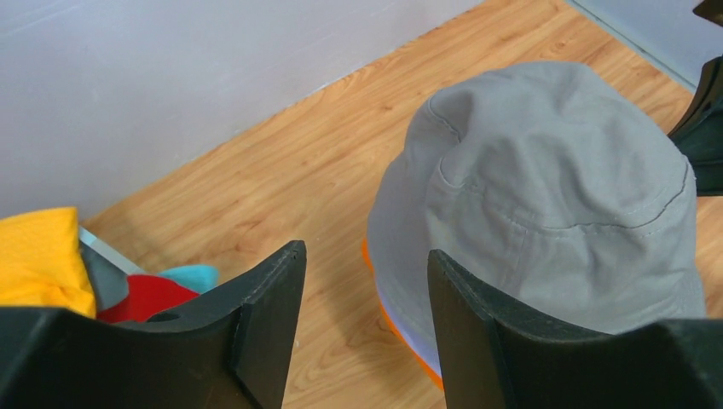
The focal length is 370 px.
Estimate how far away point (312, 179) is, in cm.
50.1
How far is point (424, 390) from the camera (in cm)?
39.3
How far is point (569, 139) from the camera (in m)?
0.180
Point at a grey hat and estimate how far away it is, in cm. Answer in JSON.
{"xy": [546, 196], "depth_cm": 18.2}
